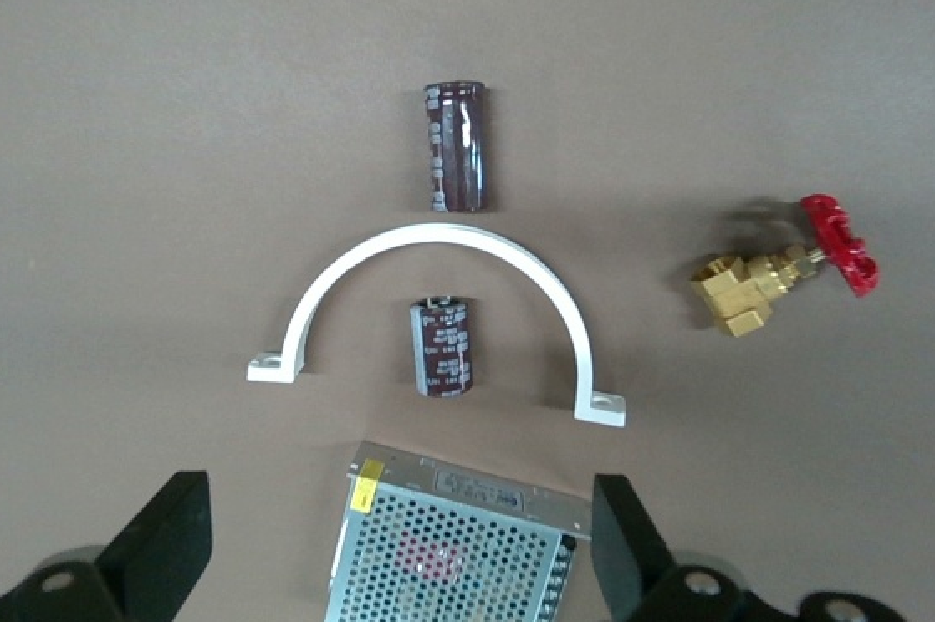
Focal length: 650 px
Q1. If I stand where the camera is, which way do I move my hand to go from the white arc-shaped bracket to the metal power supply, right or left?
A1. Right.

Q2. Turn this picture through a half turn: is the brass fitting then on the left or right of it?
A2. Left.

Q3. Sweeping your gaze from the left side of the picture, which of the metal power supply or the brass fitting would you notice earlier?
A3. The metal power supply.

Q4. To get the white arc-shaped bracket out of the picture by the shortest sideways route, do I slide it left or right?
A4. Left.

